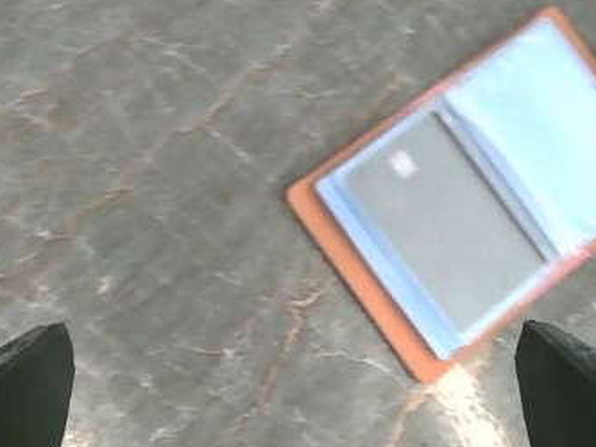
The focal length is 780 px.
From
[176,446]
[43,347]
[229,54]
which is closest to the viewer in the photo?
[43,347]

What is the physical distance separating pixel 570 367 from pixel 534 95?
251mm

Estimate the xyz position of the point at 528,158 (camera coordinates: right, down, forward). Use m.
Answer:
(0.104, -0.029, 0.348)

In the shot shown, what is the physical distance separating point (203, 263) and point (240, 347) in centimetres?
3.9

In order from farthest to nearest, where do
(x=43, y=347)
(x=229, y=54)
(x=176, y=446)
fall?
(x=229, y=54) > (x=176, y=446) > (x=43, y=347)

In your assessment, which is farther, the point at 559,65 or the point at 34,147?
the point at 559,65

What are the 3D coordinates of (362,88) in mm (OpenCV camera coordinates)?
(29, -60, 351)

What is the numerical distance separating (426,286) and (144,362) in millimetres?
124

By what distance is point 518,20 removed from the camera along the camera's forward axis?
1.204 ft

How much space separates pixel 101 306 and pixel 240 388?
0.067 m

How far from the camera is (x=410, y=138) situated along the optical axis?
341 millimetres

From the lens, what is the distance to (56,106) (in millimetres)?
329

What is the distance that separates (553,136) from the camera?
0.349m

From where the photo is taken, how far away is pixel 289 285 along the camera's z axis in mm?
334

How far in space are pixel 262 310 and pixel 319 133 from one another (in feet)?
0.269

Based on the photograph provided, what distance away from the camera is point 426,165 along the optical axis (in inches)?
13.38

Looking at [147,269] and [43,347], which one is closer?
[43,347]

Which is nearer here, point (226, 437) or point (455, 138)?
point (226, 437)

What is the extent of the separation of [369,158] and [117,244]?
113 millimetres

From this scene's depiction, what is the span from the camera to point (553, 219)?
1.143 feet

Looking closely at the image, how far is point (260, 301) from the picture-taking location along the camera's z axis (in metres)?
0.331

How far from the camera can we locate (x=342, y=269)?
332mm

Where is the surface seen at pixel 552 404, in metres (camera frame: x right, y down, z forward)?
(0.043, 0.030, 0.128)
